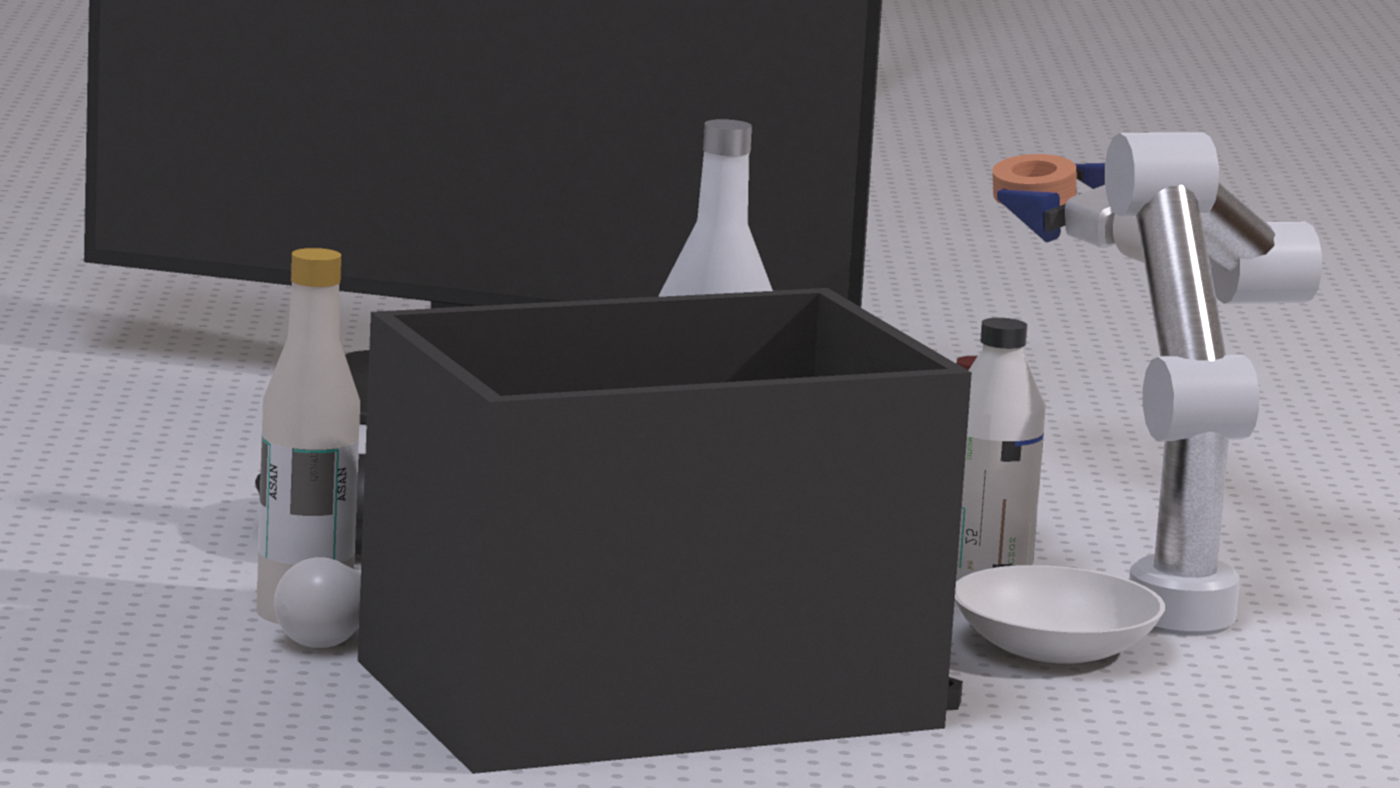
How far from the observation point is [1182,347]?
2.843 metres

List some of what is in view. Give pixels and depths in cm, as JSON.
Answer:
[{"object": "monitor", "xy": [474, 141], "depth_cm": 322.9}, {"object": "bowl", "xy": [1057, 611], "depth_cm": 286.2}]

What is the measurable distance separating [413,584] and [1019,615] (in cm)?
44.1

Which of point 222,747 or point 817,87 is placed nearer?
point 222,747

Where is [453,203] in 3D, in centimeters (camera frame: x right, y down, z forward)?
(-17.9, -13.8, 324.5)

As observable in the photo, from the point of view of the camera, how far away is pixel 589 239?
322.8 cm

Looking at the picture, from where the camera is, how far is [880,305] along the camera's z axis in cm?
363.9

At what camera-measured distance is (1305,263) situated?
9.678ft

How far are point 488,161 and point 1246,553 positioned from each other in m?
0.623

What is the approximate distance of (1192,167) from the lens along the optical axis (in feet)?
9.462

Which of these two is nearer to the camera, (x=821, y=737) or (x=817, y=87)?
(x=821, y=737)

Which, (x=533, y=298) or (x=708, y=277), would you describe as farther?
(x=533, y=298)

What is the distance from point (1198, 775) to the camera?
8.563 feet

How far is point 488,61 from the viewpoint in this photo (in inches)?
126.44

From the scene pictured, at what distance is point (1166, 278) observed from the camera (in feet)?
9.390

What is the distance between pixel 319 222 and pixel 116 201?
157mm

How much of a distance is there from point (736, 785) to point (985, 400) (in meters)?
0.435

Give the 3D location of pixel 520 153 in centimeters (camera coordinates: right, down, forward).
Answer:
(-12.9, -17.3, 322.4)
